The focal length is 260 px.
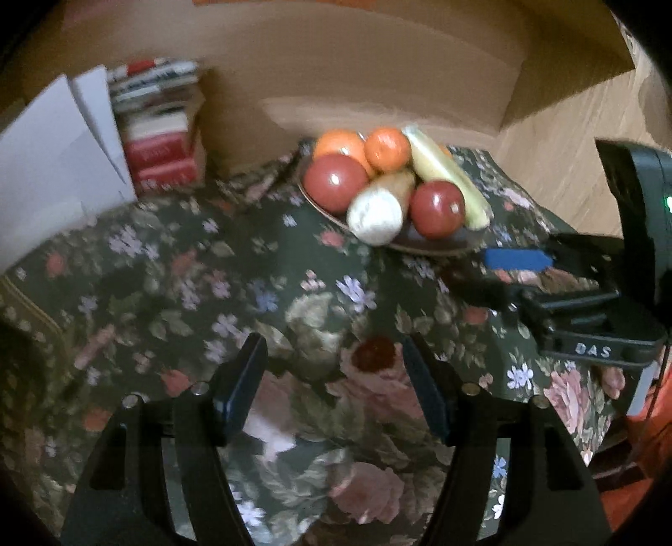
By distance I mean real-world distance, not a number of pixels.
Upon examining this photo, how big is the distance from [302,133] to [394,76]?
15.4 cm

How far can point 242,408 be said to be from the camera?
74 millimetres

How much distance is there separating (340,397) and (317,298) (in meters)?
0.065

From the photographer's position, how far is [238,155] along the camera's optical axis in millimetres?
294

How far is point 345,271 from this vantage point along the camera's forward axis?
183 millimetres

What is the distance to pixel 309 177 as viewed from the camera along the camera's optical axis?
179 mm

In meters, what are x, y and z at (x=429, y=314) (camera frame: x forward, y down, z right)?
(0.171, 0.030, 0.066)

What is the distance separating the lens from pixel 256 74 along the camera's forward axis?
0.732 ft

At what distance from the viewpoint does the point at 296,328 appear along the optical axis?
15.1cm

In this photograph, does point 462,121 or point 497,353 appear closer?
point 497,353

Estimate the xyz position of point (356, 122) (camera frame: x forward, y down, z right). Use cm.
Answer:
(31.8, -20.8, 2.9)

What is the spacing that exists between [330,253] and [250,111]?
21.8 centimetres

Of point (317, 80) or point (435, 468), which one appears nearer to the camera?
point (435, 468)

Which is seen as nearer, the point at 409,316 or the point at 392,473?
the point at 392,473

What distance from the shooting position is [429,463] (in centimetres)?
10.0

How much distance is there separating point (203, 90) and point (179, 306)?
0.246 meters

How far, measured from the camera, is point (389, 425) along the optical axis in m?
0.116
